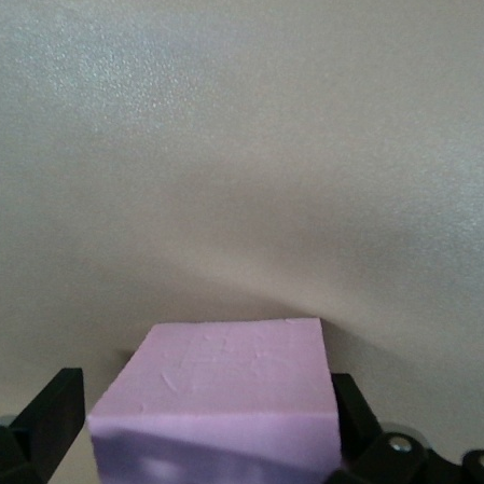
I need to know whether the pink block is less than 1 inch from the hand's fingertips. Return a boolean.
False
